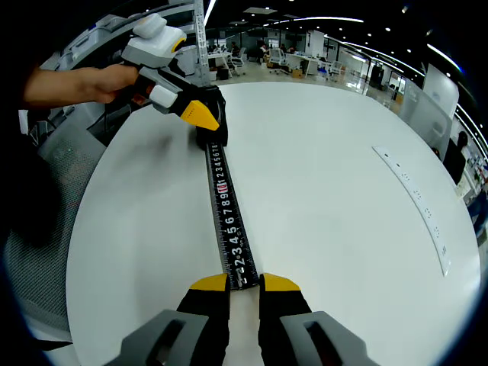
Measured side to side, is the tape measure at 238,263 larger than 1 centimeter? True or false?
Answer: true
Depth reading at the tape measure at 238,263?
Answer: 11.4 centimeters
